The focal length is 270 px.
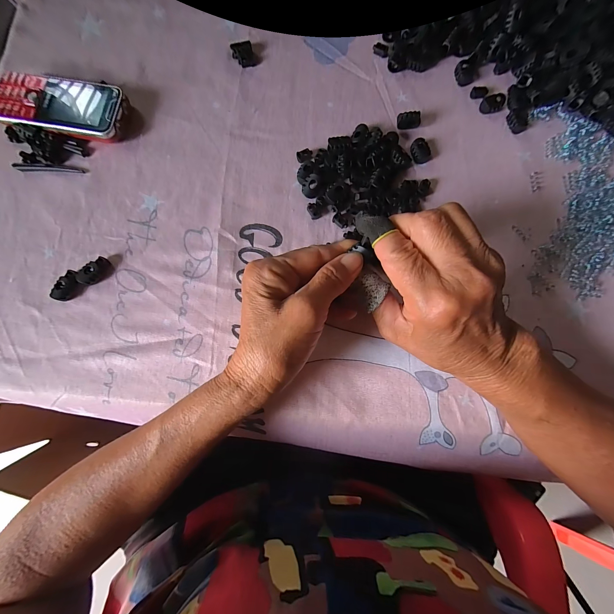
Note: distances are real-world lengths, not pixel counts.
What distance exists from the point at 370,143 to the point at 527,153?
0.16m

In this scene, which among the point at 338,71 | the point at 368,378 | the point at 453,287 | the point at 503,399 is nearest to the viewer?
the point at 453,287

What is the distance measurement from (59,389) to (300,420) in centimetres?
21.2

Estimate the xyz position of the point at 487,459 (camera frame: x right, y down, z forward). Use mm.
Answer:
(163, 137, 242)

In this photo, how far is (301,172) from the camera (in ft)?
0.85

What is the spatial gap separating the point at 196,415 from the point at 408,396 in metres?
0.17

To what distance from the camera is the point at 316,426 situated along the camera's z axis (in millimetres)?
235

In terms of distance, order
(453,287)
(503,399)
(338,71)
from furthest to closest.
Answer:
(338,71) → (503,399) → (453,287)

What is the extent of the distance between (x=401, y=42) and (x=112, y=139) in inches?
12.11

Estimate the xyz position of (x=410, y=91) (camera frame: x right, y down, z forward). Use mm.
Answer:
(107, -223, 280)

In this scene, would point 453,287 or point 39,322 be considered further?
point 39,322

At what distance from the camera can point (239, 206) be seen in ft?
0.86

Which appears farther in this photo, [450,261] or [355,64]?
[355,64]

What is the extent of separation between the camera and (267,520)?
0.22 m

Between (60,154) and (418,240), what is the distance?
0.34 metres

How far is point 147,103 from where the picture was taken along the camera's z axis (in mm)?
275

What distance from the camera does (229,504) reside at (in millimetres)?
245

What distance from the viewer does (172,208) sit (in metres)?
0.26

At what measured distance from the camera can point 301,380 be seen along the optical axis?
23.6 cm

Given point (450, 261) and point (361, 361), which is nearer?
point (450, 261)

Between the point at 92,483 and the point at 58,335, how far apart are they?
0.459 ft

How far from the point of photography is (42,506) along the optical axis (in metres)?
0.17

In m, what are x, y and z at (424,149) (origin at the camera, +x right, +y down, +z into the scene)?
(0.114, -0.153, 0.261)
